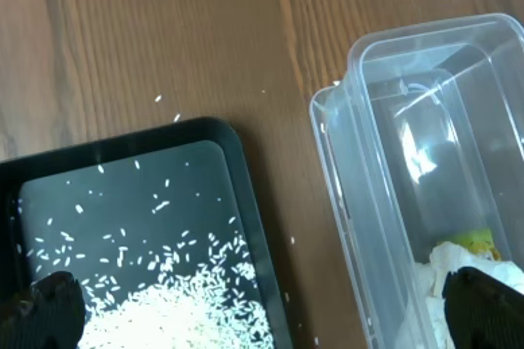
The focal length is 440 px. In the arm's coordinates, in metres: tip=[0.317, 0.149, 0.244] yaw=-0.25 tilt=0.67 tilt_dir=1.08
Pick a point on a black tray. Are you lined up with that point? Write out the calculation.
Black tray: pixel (28, 190)
Where the gripper would land if lowered straight down: (196, 244)
Error right in the picture: about -0.125 m
Error up in the picture: about 0.038 m
Picture right, in the arm's axes = (cos(yaw), sin(yaw)) = (cos(-0.25), sin(-0.25)) = (0.969, -0.247)
Picture up, in the arm's axes = (-sin(yaw), cos(yaw)) = (0.247, 0.969)
Move = error right * picture right + error up * picture up = -0.125 * (0.969, -0.247) + 0.038 * (0.247, 0.969) = (-0.112, 0.068) m
Goal = tip + move = (0.317, 0.149) + (-0.112, 0.068) = (0.205, 0.217) m
Length of the move = sqrt((-0.112)^2 + 0.068^2) = 0.131 m
Lined up (within 0.02 m)? 0.131 >= 0.02, so no
